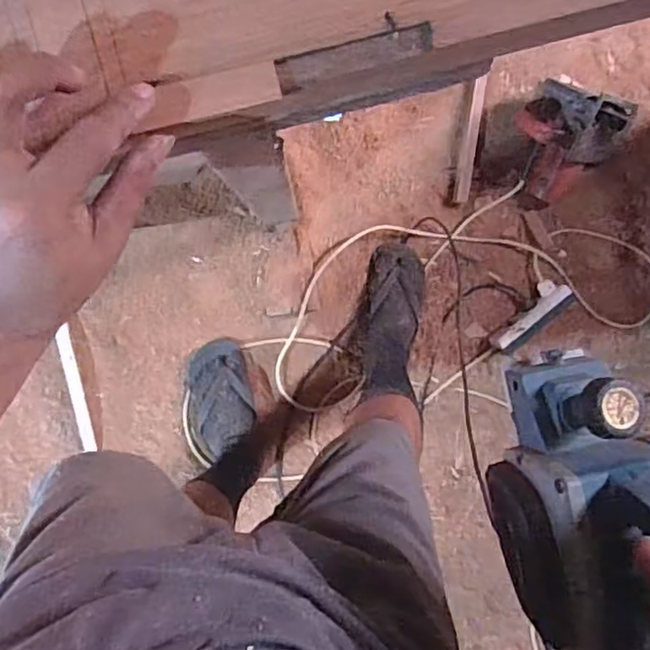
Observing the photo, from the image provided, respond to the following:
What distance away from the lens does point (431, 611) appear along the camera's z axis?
556 mm

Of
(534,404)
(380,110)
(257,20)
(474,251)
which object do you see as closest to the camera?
(257,20)

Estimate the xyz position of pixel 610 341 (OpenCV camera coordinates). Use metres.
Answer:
(0.610, 0.035, 1.317)

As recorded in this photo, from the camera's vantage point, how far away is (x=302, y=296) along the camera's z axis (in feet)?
3.789

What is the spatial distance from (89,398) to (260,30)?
0.990 m

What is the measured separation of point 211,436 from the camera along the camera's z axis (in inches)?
47.16

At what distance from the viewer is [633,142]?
1173 millimetres

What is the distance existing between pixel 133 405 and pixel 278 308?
33.3cm

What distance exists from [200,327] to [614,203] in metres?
0.854

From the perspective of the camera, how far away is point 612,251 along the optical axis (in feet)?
4.169

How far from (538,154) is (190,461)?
2.921ft

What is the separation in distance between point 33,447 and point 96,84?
1029mm

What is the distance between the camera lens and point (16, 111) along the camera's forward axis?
0.285m

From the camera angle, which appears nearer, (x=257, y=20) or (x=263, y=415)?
(x=257, y=20)

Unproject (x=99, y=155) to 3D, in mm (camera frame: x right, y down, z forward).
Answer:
(-111, -84, 310)

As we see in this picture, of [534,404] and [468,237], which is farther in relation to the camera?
[468,237]

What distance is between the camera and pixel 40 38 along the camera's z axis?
0.334 m

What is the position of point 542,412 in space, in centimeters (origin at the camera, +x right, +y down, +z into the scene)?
(16.2, 6.5, 46.5)

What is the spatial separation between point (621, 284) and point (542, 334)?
20.6 centimetres

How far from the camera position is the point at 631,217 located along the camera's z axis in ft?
4.088

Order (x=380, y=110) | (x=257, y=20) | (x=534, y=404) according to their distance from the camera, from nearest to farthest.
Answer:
(x=257, y=20)
(x=534, y=404)
(x=380, y=110)

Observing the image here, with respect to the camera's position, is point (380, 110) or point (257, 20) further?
point (380, 110)

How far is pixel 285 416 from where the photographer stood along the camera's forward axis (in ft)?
4.073
